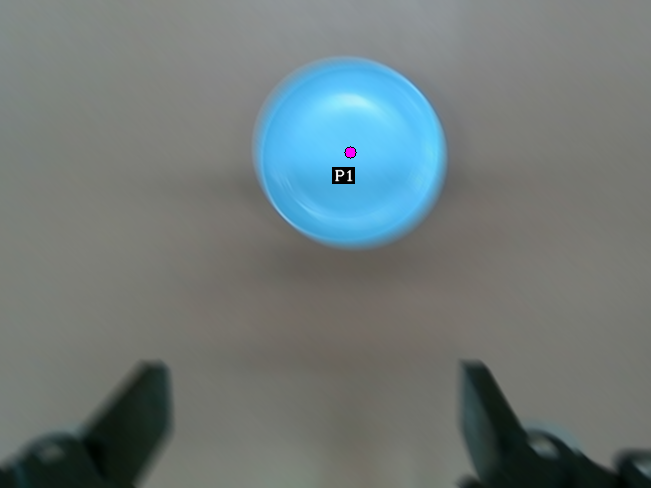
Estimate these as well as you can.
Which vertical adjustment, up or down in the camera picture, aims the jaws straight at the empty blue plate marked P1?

Move up in the image.

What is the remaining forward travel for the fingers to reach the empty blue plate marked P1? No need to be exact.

38 cm.

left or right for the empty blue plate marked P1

Right, judging by the image.

